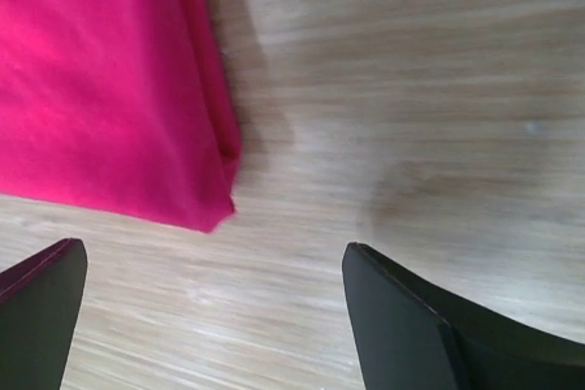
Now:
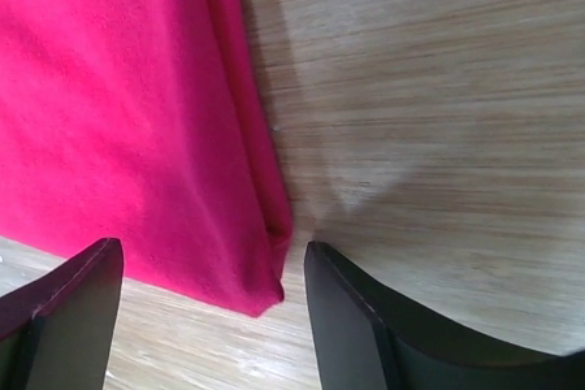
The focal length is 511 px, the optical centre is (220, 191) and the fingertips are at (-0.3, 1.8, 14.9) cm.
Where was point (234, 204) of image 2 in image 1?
[188, 124]
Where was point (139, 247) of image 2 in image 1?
[92, 175]
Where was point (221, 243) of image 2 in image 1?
[178, 161]
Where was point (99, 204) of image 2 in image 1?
[50, 136]
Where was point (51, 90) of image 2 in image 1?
out of view
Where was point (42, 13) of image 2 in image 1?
out of view
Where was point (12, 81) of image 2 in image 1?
out of view
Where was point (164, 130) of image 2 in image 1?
[118, 54]
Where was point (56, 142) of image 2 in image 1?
[2, 75]
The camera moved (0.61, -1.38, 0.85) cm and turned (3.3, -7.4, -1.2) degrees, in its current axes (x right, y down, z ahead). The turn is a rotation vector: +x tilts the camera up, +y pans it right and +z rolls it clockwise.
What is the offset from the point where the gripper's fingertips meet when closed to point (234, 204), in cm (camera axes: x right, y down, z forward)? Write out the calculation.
In image 1: (188, 124)
Lens distortion: small
Without the rotation = (188, 124) rotated by (-3.3, 7.4, 1.2) degrees = (255, 154)
Shift in y = 154 − 204 = -50 px
Pixels from centre = 154 − 191 = -37 px
Depth = (focal length × move down − pixels from centre × move ahead) / shift = (511 × (-1.38) − (-37) × 0.85) / (-50) = (-705.18 − (-31.45)) / (-50) = -673.73 / (-50) = 13.5 cm
Right of the camera = (x − centre x) × depth / focal length = (234 − 220) × 13.5 / 511 = 0.4 cm
Down from the camera = (y − centre y) × depth / focal length = (204 − 191) × 13.5 / 511 = 0.3 cm
Offset = (right, down, depth) − fingertips = (0.4, 0.3, 13.5) − (-0.3, 1.8, 14.9) = (0.7, -1.5, -1.4) cm
Between the fingers? no
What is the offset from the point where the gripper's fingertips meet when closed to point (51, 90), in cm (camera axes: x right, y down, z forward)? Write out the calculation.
In image 1: out of view, so can't triangulate
Estimated depth ≈ 16.8 cm
Right of the camera = (x − centre x) × depth / focal length = (51 − 220) × 16.8 / 511 = -5.6 cm
Down from the camera = (y − centre y) × depth / focal length = (90 − 191) × 16.8 / 511 = -3.3 cm
Offset = (right, down, depth) − fingertips = (-5.6, -3.3, 16.8) − (-0.3, 1.8, 14.9) = (-5.3, -5.1, 1.9) cm
Between the fingers? no
